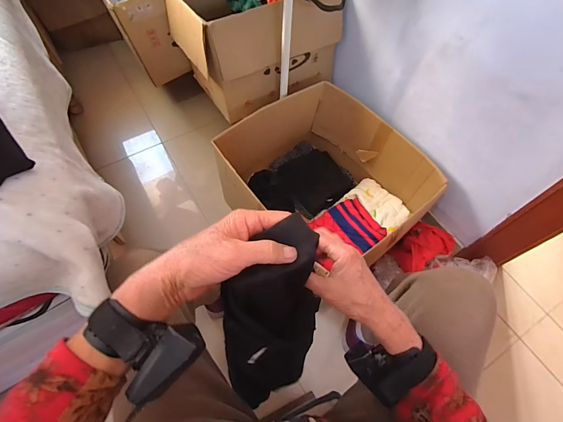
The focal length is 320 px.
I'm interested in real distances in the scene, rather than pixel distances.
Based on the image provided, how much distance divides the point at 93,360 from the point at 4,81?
44.7 cm

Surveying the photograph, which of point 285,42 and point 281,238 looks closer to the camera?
point 281,238

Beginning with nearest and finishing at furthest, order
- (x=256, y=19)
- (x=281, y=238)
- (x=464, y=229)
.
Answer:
(x=281, y=238)
(x=256, y=19)
(x=464, y=229)

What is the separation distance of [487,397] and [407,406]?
0.709 m

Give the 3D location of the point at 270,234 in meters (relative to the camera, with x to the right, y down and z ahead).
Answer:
(-0.010, 0.022, 0.291)

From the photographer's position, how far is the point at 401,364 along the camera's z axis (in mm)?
333

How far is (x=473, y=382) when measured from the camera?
1.417 feet

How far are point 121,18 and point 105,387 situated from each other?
0.988m

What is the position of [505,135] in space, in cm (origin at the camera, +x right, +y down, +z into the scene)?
(47.4, -16.0, 67.4)

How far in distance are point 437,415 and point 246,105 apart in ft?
2.816

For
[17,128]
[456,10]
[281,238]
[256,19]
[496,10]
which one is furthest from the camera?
[256,19]

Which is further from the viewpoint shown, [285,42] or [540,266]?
[540,266]

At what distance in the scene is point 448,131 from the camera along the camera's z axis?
0.788 m

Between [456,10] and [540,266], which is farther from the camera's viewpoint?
[540,266]

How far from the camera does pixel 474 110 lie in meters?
0.713

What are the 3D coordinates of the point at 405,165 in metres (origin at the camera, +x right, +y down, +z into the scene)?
(0.346, -0.128, 0.888)

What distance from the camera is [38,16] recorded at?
3.780 feet

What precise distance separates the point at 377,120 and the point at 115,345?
831mm

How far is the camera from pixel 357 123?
930 mm

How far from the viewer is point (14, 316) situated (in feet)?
1.622

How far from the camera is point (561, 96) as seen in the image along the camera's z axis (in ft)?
1.809

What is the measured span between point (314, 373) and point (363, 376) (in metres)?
0.525

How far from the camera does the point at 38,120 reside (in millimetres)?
459
